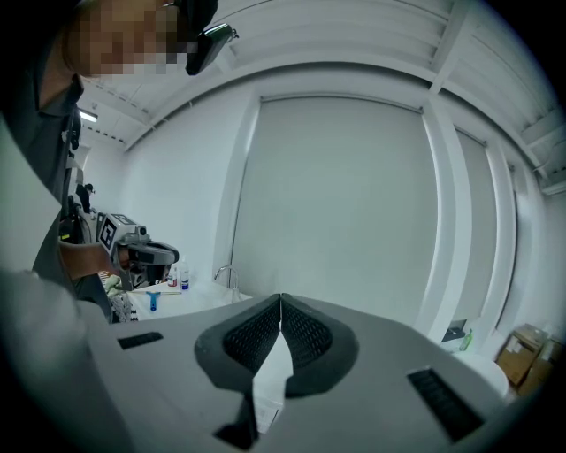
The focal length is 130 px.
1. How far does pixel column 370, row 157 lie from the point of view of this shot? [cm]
78.7 centimetres
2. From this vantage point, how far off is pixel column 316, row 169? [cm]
88.7 centimetres
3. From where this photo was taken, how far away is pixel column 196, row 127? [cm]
106.6 centimetres
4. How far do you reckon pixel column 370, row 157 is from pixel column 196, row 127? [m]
1.638 metres
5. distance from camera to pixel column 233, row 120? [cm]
91.6 centimetres
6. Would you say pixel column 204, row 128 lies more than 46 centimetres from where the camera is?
Yes
